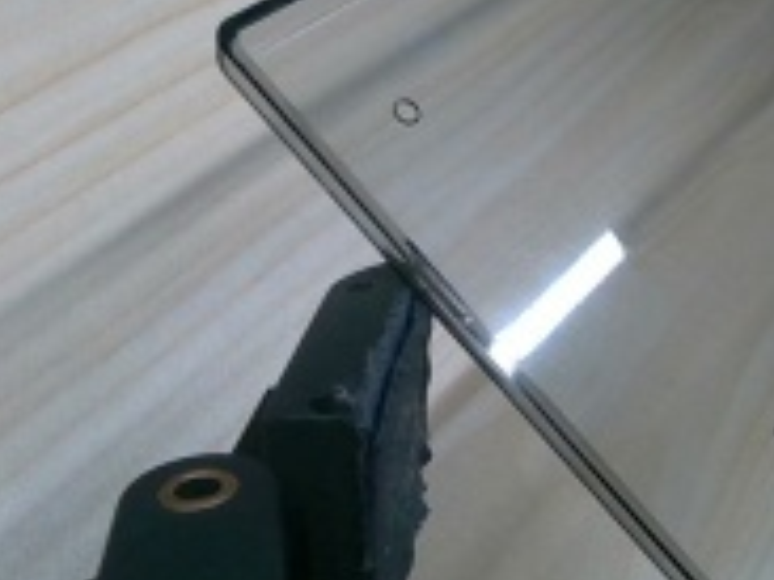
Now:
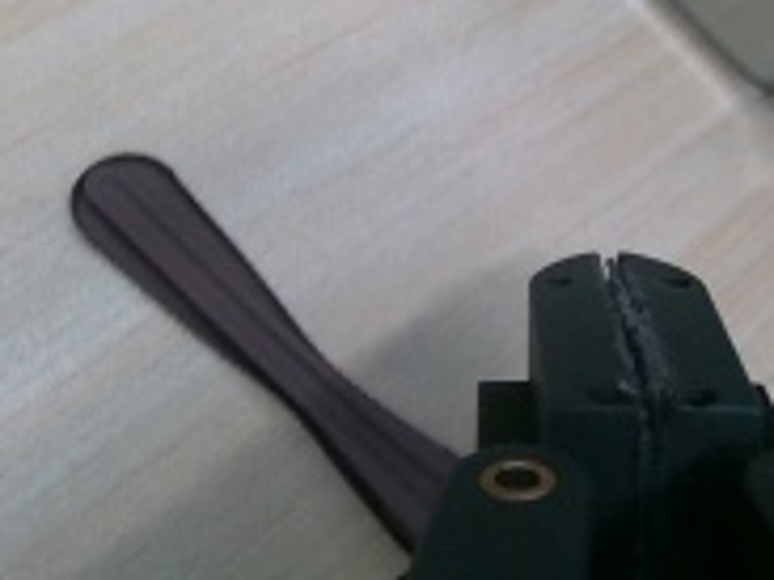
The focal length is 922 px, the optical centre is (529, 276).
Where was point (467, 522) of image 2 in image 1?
on the gripper
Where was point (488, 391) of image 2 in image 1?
on the gripper
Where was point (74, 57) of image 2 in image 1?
out of view
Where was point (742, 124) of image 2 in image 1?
out of view
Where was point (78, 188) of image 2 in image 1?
out of view
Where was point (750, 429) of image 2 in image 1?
on the gripper
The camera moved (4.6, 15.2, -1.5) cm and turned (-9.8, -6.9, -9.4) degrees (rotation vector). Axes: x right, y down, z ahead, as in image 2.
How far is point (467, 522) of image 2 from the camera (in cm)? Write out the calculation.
In image 1: it moves with the camera, so can't triangulate
Depth by eye ≈ 6.6 cm
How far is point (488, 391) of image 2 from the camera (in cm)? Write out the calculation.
In image 1: it moves with the camera, so can't triangulate
Depth by eye ≈ 9.3 cm
